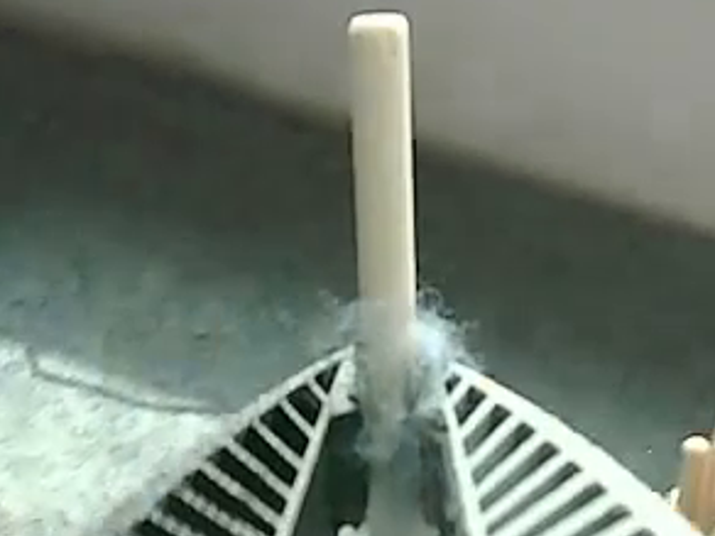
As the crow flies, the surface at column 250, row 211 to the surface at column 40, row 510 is 15.1 cm.
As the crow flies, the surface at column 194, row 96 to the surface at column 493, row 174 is 14.3 cm.
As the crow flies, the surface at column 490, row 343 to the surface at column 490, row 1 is 14.2 cm.
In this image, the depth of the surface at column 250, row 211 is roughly 47.9 cm.
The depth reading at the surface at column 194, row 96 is 50.8 cm.
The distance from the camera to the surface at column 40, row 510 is 39.5 cm.
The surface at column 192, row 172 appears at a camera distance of 48.5 cm.
